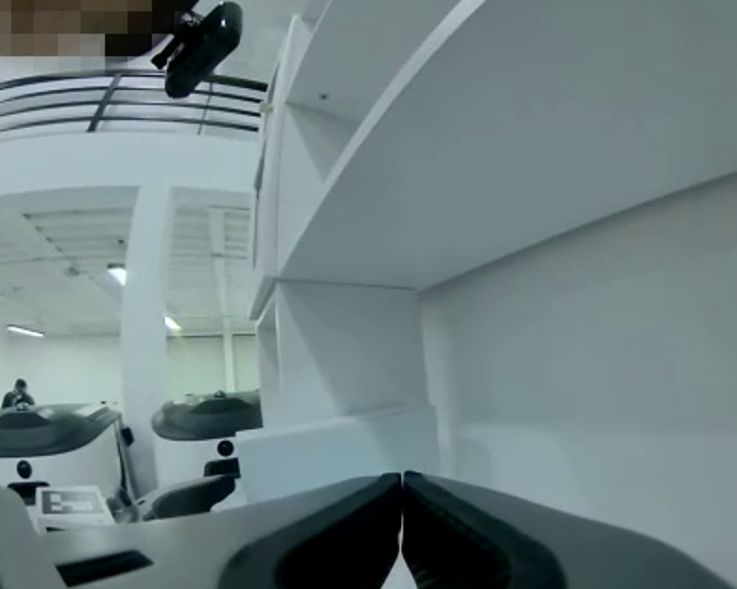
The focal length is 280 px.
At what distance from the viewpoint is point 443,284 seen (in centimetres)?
42.8

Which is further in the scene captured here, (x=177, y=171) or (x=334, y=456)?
(x=177, y=171)

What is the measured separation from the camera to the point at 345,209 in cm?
21.8

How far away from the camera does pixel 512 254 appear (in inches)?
12.59

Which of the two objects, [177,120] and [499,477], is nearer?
[499,477]

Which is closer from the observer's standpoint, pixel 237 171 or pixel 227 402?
pixel 227 402

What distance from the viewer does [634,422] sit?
0.178 meters

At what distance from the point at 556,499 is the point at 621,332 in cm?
21.2

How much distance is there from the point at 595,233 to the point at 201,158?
7.305 feet

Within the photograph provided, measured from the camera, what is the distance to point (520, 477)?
0.282 meters

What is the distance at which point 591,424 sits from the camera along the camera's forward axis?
217mm

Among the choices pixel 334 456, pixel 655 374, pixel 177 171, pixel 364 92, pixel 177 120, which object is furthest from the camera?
pixel 177 120

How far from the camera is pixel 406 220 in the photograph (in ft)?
0.781

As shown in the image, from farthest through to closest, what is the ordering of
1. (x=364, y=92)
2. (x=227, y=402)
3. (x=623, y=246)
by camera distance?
(x=227, y=402) > (x=364, y=92) > (x=623, y=246)

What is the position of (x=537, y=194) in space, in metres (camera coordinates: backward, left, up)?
(-0.194, -0.130, 0.082)

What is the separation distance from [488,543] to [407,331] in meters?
0.392

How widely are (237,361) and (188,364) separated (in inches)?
35.24

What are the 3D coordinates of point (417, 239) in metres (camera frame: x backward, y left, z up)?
(-0.276, -0.048, 0.055)

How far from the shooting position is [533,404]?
0.281m

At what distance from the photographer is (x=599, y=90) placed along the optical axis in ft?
0.319

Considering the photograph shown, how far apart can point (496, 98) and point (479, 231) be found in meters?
0.158

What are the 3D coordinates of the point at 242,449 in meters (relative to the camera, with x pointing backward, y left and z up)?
(-0.248, 0.128, -0.149)

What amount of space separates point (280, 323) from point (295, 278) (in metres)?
0.061
